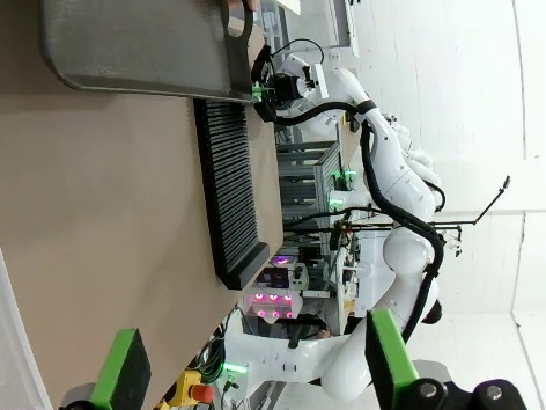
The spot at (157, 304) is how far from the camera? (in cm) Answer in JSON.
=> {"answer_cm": 57.6}
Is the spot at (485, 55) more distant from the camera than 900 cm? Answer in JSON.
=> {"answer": false}
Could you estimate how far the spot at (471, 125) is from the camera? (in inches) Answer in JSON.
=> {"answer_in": 160.1}
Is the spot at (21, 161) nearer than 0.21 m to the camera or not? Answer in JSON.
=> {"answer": false}
